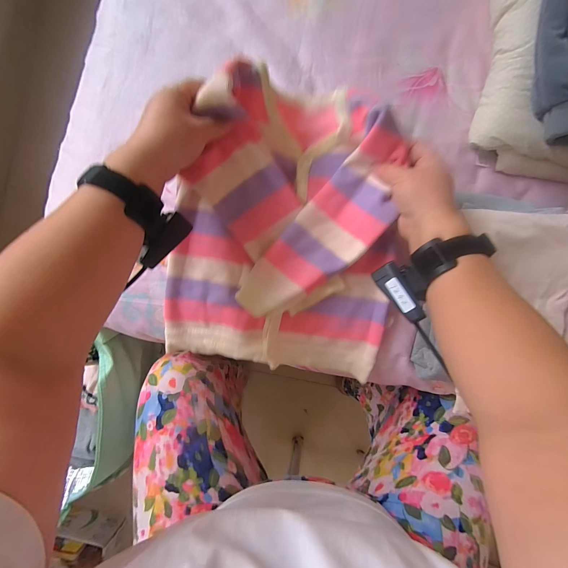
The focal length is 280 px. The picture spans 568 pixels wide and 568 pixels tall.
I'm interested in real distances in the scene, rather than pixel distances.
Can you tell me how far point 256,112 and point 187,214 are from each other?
0.493 feet

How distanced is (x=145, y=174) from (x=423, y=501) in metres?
0.512

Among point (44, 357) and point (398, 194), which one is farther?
point (398, 194)

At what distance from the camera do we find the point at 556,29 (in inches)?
12.46

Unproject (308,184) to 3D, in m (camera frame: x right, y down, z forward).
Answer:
(0.033, -0.133, 0.374)

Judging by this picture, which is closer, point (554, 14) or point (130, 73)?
point (554, 14)

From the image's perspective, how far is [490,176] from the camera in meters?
0.416

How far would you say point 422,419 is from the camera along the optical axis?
1.463 ft

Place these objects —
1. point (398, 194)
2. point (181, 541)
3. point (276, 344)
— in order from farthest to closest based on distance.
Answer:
point (276, 344)
point (398, 194)
point (181, 541)

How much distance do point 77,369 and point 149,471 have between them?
0.235m

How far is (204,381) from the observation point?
448mm

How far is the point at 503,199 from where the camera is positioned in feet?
1.334

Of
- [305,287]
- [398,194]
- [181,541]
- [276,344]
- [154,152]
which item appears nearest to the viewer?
[181,541]

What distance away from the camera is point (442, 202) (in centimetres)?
27.9

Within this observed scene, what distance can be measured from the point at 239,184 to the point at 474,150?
358 millimetres

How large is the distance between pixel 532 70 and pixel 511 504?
464mm

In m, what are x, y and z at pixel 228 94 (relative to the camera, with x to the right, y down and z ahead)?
(-0.056, -0.190, 0.279)

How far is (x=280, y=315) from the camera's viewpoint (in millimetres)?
392

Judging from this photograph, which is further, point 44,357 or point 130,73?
point 130,73

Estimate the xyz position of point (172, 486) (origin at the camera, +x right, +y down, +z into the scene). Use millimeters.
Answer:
(-144, 261, 358)

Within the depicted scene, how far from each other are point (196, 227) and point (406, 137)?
0.334 m

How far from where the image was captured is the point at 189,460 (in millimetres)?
375

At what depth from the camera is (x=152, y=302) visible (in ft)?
1.319
